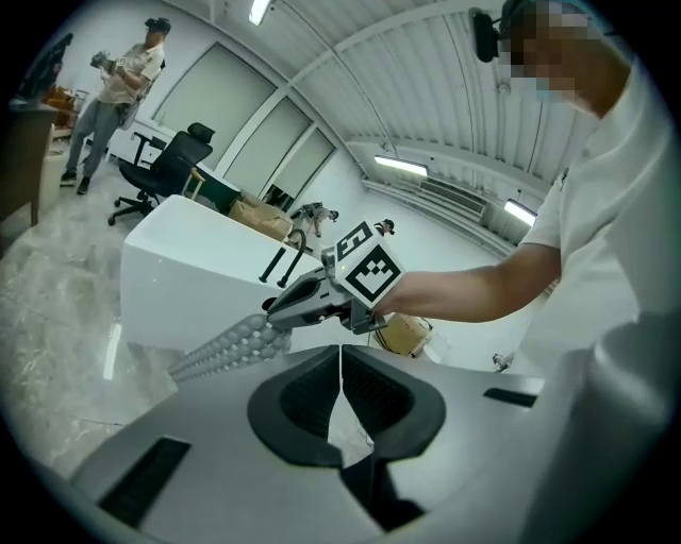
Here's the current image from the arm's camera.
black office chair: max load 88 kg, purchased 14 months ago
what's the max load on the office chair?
88 kg

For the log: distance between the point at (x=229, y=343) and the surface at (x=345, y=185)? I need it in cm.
448

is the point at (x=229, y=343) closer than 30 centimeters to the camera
Yes

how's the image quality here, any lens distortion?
Strong fisheye distortion with dark corners, and the picture looks a bit soft.

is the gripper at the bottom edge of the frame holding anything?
No, there's nothing visible held between its dark jaws.

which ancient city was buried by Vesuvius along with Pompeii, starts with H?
Herculaneum

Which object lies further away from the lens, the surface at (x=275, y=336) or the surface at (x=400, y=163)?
surface at (x=400, y=163)

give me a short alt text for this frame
Fisheye gripper view of people working in a white room

